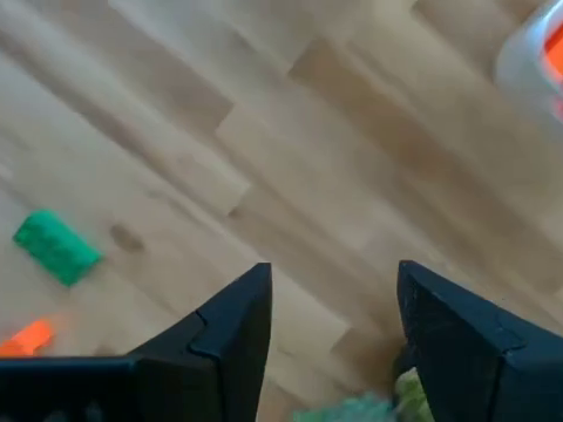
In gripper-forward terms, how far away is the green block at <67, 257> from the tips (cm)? About 18.7 centimetres
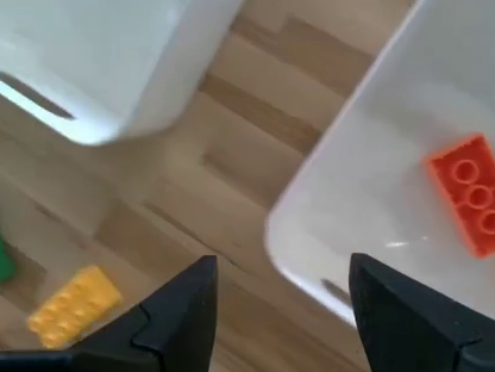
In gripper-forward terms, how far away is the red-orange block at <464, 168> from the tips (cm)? About 11.6 centimetres
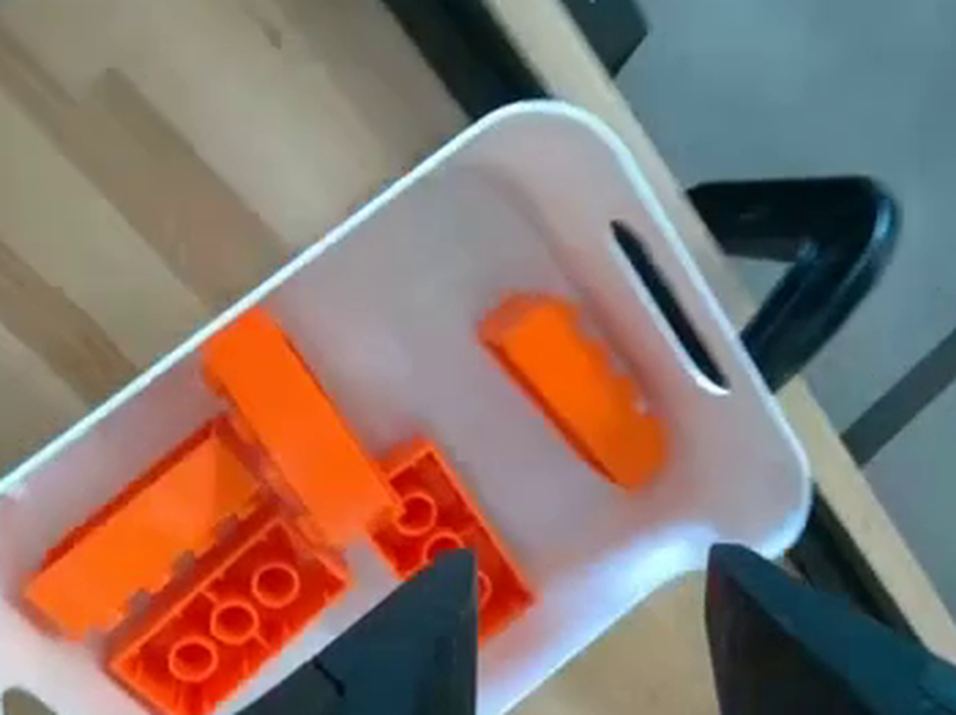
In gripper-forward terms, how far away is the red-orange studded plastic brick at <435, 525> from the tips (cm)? About 15.3 centimetres
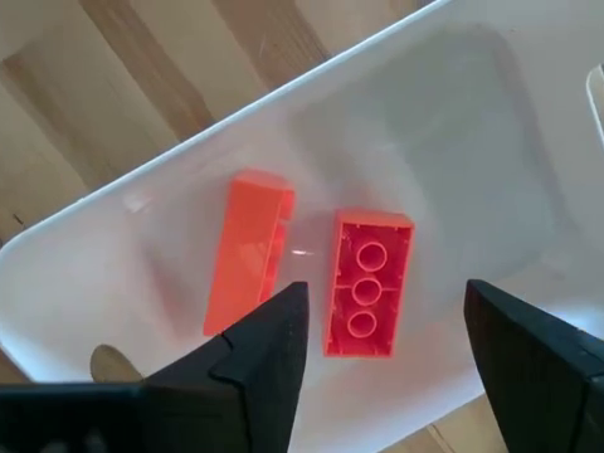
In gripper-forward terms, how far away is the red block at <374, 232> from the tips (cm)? About 6.7 centimetres
